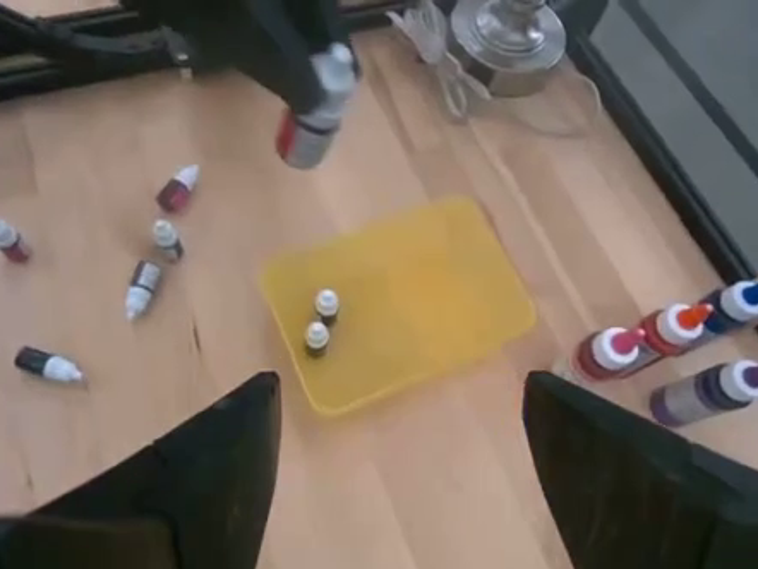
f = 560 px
Right now, the yellow tray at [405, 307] is 376 mm from the gripper tips.
